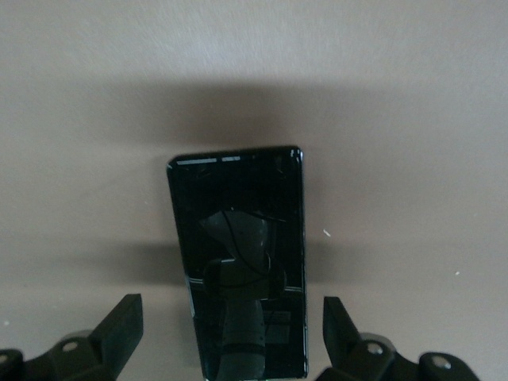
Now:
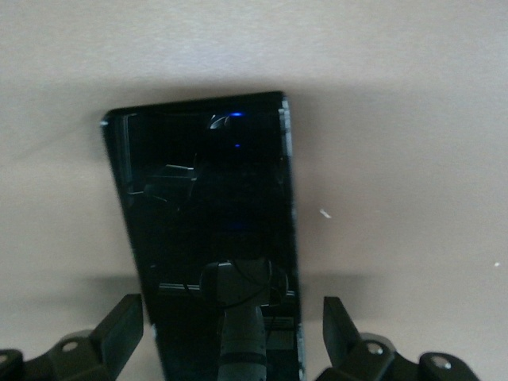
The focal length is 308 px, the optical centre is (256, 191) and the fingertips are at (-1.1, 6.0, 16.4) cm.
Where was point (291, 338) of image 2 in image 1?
[288, 333]
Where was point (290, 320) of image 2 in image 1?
[288, 314]
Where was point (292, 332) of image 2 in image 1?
[289, 327]
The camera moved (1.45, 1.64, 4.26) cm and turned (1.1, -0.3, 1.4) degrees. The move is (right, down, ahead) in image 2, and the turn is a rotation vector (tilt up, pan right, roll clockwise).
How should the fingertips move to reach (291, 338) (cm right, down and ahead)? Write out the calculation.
In image 1: (288, 333)
Lens distortion: small
Without the rotation = (288, 333) rotated by (-1.1, 0.3, -1.4) degrees = (293, 339)
Shift in x = 293 − 291 = 2 px, too small to triangulate
Depth by eye ≈ 14.8 cm
Right of the camera = (x − centre x) × depth / focal length = (291 − 256) × 14.8 / 308 = 1.7 cm
Down from the camera = (y − centre y) × depth / focal length = (338 − 191) × 14.8 / 308 = 7.1 cm
From the fingertips = (right, down, depth) − fingertips = (1.7, 7.1, 14.8) − (-1.1, 6.0, 16.4) = (2.8, 1.1, -1.6) cm
Between the fingers? maybe
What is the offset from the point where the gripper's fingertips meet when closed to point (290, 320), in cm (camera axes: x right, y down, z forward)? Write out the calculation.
In image 1: (288, 314)
Lens distortion: small
Without the rotation = (288, 314) rotated by (-1.1, 0.3, -1.4) degrees = (293, 320)
Shift in x = 293 − 290 = 3 px, too small to triangulate
Depth by eye ≈ 14.4 cm
Right of the camera = (x − centre x) × depth / focal length = (290 − 256) × 14.4 / 308 = 1.6 cm
Down from the camera = (y − centre y) × depth / focal length = (320 − 191) × 14.4 / 308 = 6.0 cm
From the fingertips = (right, down, depth) − fingertips = (1.6, 6.0, 14.4) − (-1.1, 6.0, 16.4) = (2.7, 0.0, -2.0) cm
Between the fingers? maybe
